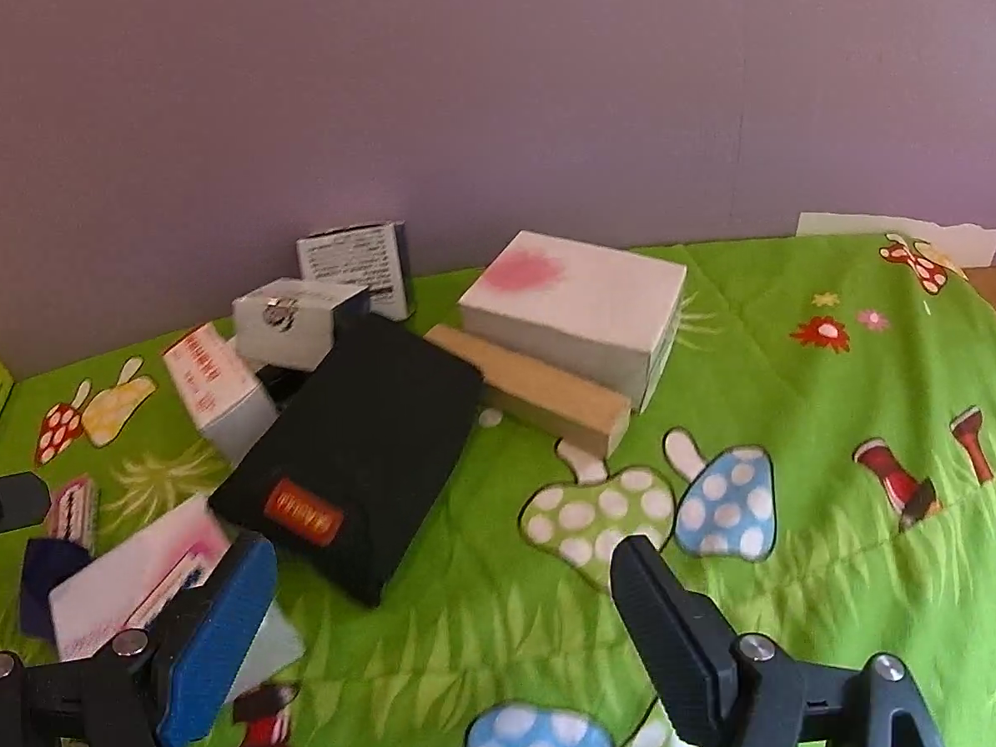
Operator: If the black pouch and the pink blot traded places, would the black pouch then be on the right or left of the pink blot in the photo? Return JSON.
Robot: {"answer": "right"}
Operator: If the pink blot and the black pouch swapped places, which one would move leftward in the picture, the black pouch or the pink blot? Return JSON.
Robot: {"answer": "the pink blot"}
